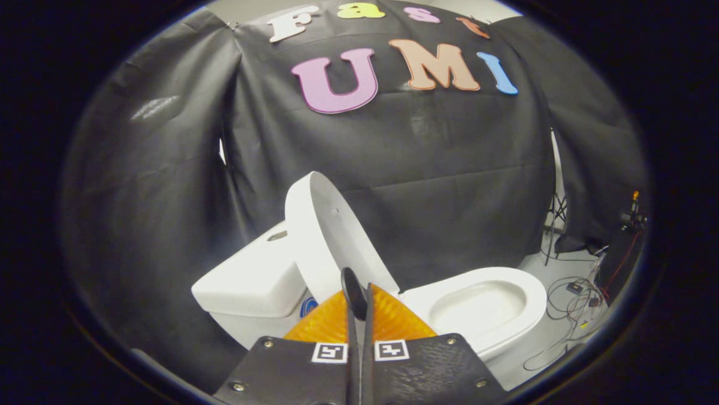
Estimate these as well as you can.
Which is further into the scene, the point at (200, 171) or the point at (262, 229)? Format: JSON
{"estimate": "point at (262, 229)"}
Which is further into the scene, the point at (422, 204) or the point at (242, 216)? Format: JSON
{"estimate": "point at (422, 204)"}
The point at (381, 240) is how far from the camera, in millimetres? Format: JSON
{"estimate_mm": 737}
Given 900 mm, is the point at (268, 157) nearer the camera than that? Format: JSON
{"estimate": true}
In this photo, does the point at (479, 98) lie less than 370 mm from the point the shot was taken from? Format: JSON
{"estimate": false}
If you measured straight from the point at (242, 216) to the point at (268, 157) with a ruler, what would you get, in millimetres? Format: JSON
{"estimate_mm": 255}
